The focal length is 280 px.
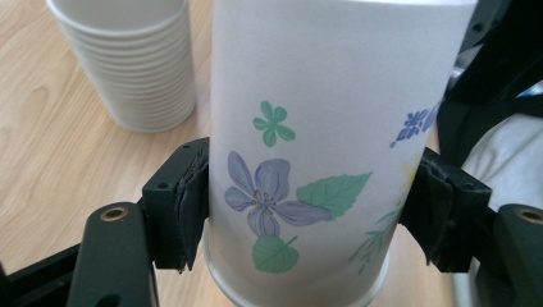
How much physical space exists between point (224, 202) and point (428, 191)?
0.056 metres

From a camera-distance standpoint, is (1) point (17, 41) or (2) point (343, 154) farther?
(1) point (17, 41)

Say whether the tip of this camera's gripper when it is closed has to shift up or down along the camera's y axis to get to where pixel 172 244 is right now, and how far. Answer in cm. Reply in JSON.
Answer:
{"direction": "down", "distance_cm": 1.7}

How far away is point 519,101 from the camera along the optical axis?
0.287 metres

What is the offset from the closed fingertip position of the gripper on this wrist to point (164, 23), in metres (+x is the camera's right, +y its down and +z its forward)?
(-0.067, -0.076, 0.035)

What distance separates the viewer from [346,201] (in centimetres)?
6.4

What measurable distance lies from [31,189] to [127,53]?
12.0 centimetres

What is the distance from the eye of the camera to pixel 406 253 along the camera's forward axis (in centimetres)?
20.8

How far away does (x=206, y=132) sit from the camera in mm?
229

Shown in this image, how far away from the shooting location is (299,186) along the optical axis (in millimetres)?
62

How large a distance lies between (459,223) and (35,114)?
0.894 ft

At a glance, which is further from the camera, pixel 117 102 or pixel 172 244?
pixel 117 102

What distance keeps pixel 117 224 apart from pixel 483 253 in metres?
0.085

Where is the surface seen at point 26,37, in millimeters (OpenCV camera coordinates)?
(-215, -102, 243)

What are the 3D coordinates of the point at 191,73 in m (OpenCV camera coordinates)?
(-0.058, -0.059, 0.206)

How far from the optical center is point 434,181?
74mm

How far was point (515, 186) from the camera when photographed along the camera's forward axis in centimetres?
21.9

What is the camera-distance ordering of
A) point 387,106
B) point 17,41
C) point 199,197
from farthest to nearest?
point 17,41 > point 199,197 > point 387,106

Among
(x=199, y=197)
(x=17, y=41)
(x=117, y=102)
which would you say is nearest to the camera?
(x=199, y=197)

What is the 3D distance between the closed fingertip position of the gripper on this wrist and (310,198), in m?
0.049

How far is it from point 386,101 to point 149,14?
0.437 feet

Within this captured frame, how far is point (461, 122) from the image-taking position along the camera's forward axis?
287mm

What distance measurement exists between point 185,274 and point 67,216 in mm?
87

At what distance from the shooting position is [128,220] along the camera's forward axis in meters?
0.063

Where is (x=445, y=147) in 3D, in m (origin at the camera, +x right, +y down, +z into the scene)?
(0.173, -0.005, 0.272)

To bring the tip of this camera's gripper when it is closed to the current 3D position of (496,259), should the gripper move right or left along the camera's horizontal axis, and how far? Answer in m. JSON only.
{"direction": "right", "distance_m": 0.040}

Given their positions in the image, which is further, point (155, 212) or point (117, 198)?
point (117, 198)
